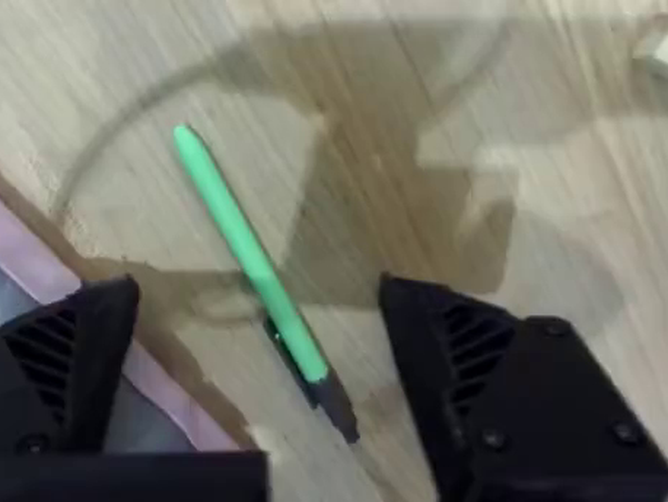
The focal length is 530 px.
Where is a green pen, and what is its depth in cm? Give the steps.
Position in the image: (323, 387)
Edge pixels: (175, 129), (353, 442)
Span in the image = √((353 − 175)² + (442 − 129)²) = 360 px
True span ≈ 14.7 cm
Distance from the camera = focal length × true span ÷ span in the image = 530 × 14.7 ÷ 360 = 21.6 cm
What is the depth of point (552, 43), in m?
0.179
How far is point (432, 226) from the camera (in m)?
0.201
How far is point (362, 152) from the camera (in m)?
0.196
